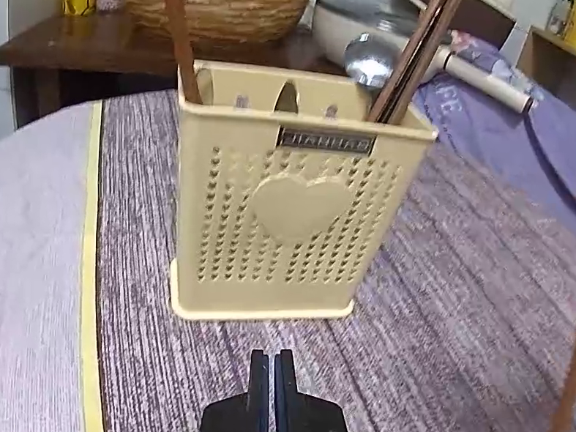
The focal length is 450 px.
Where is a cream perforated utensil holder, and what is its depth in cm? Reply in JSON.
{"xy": [296, 204], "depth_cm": 25.1}
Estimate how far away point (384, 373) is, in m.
0.298
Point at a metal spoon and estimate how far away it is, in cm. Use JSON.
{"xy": [369, 58], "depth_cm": 27.8}
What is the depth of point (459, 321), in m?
0.349
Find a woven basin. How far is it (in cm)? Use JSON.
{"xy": [216, 1], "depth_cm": 69.0}
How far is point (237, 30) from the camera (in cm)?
74.7
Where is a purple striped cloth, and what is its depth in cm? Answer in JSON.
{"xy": [452, 301], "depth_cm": 36.8}
